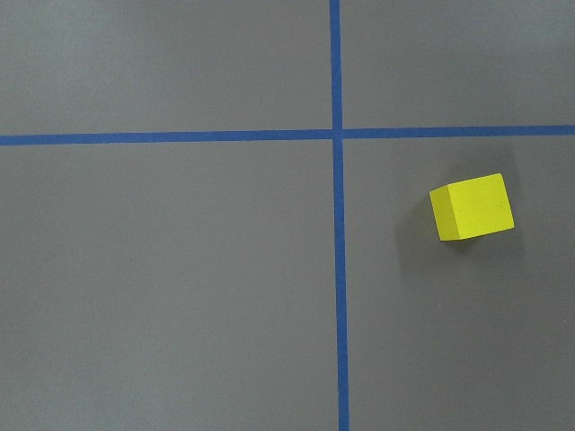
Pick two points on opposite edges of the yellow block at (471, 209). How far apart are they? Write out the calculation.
Real span ≈ 5.1 cm
Opposite edges: (465, 179), (478, 236)
Apparent span = sqrt((478 - 465)^2 + (236 - 179)^2) = 58 px
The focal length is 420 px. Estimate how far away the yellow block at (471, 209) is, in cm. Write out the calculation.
Depth = focal length * real span / apparent span = 420 * 5.1 / 58 = 36.9 cm
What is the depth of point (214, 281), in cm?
41.5
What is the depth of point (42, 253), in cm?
41.9
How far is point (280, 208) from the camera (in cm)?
41.7
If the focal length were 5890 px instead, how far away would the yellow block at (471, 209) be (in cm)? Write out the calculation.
Depth = focal length * real span / apparent span = 5890 * 5.1 / 58 = 517.9 cm
